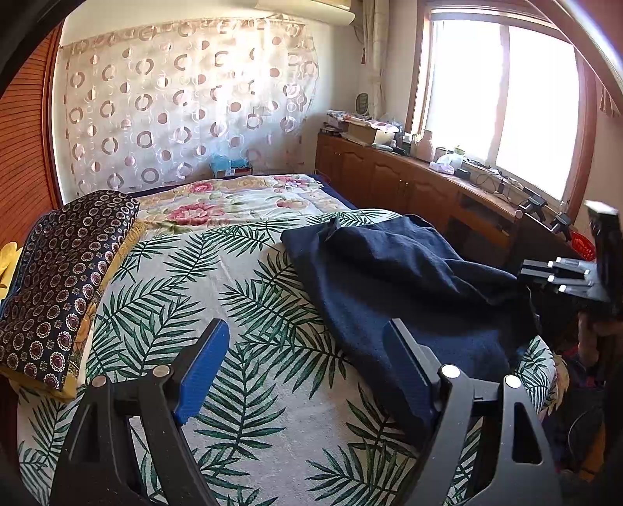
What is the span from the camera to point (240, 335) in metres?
0.20

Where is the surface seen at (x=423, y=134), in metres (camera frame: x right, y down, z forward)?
(0.818, -0.888, 1.359)

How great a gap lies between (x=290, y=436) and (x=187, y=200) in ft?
3.75

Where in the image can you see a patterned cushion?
(66,280)

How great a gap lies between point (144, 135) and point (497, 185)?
2372mm

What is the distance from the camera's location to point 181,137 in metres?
1.46

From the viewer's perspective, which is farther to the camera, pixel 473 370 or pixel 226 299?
pixel 226 299

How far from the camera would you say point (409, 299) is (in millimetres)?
245

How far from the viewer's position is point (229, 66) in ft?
4.22

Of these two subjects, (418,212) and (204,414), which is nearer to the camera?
(204,414)

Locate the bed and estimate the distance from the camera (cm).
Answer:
[241, 272], 27.1 cm

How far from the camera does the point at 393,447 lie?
0.13m

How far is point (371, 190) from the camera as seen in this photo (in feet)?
5.32

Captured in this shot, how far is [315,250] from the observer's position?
0.30 meters

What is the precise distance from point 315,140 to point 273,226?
6.276 ft

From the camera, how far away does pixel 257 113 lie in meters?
1.62

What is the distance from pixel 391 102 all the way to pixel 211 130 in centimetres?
146.4

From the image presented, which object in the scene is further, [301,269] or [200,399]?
[301,269]

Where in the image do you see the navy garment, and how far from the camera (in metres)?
(397, 280), 0.260 metres

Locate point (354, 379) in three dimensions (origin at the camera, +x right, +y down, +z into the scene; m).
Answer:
(0.039, 0.096, 0.178)
